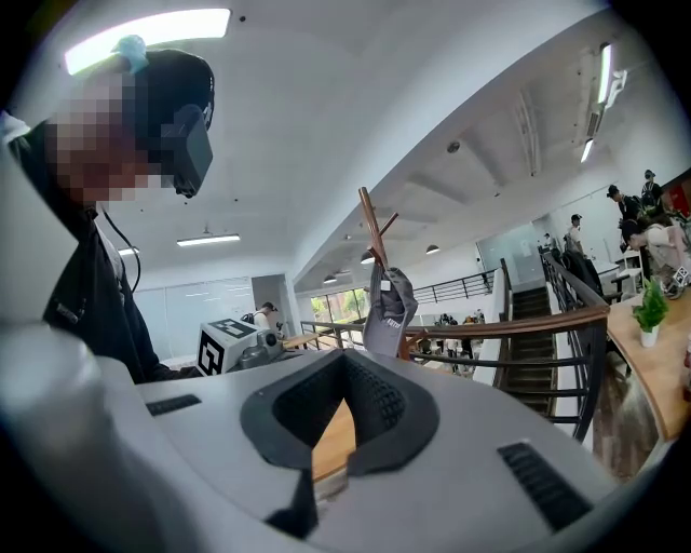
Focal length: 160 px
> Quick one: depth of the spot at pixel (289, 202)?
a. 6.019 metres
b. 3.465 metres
b
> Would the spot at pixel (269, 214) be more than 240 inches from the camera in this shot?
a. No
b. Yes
a
